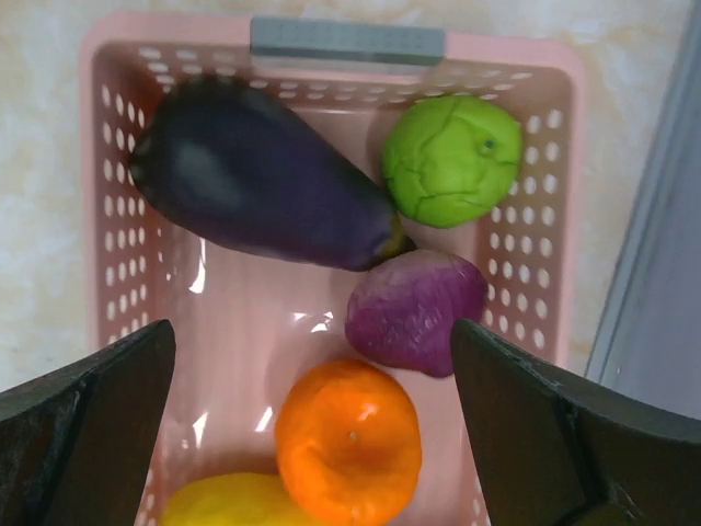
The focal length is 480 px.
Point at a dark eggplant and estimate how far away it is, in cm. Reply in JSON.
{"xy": [238, 172], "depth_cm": 20.0}
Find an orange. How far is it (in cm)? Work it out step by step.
Position in the image: (348, 435)
Edge pixels: (276, 442), (420, 442)
Size in pixels = 420 − 276 = 144 px
Real size ≈ 7.2 cm
Distance from the camera = focal length × real size / size in pixels = 480 × 7.2 / 144 = 24.0 cm
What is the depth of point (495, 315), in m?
0.26
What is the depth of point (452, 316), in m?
0.23
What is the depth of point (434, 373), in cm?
23.4
